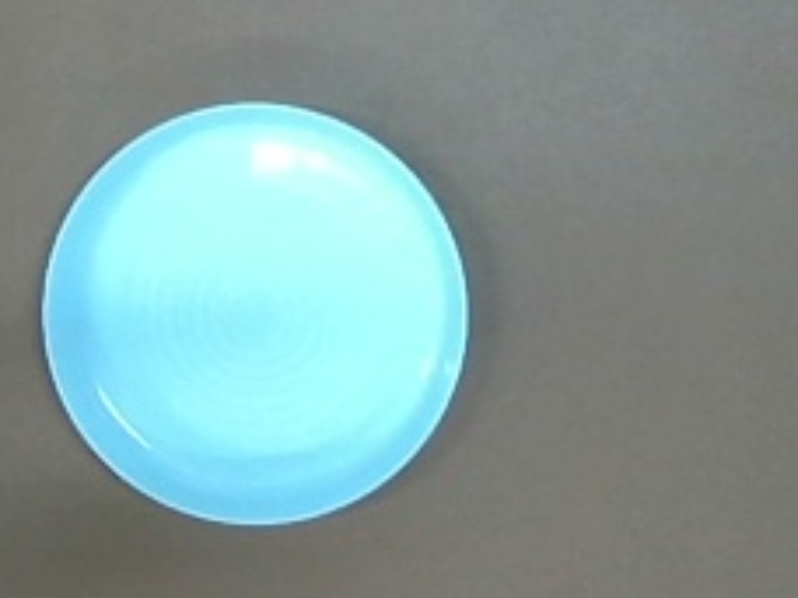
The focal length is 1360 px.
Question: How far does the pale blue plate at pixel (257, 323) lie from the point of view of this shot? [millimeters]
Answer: 601mm.

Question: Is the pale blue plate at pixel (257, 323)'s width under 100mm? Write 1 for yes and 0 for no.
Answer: 0

